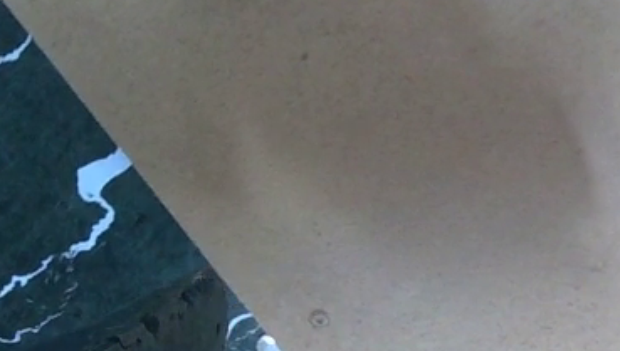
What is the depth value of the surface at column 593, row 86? Maybe 15.9 cm.
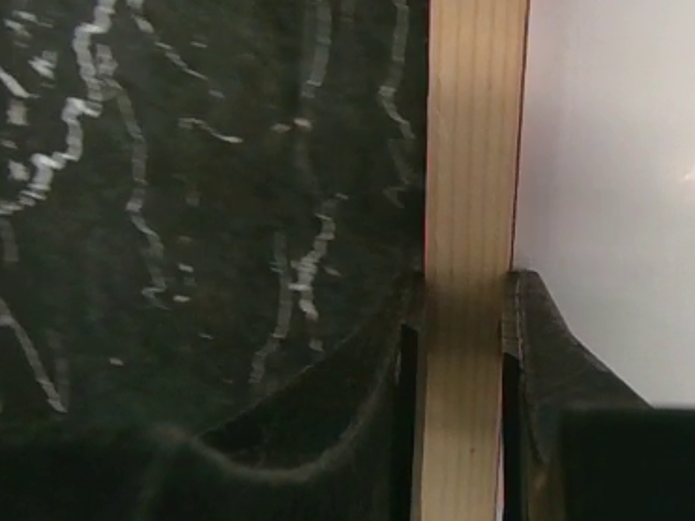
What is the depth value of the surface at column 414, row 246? Maybe 18.8 cm.
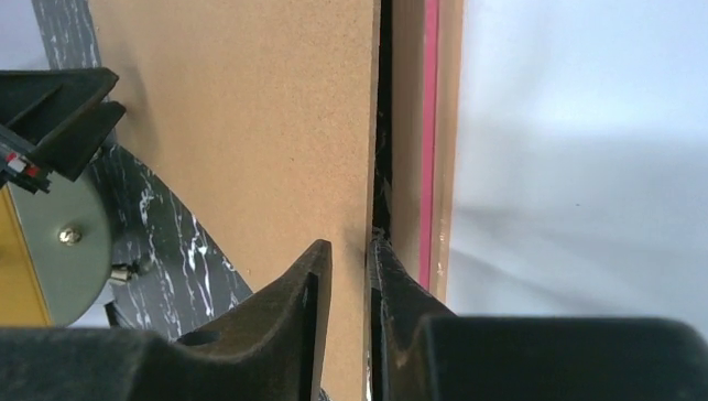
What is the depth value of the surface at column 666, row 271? Maybe 12.9 cm.
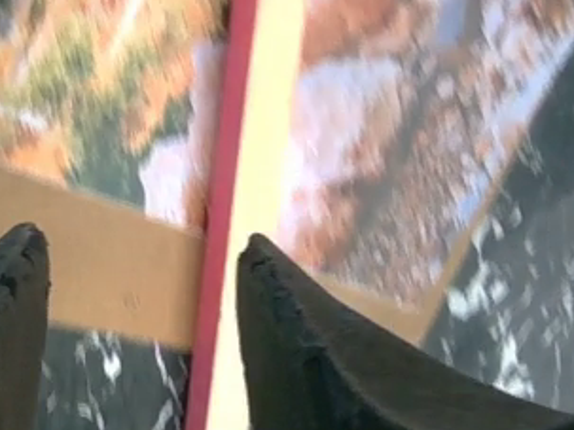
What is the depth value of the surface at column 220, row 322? Maybe 26.3 cm.
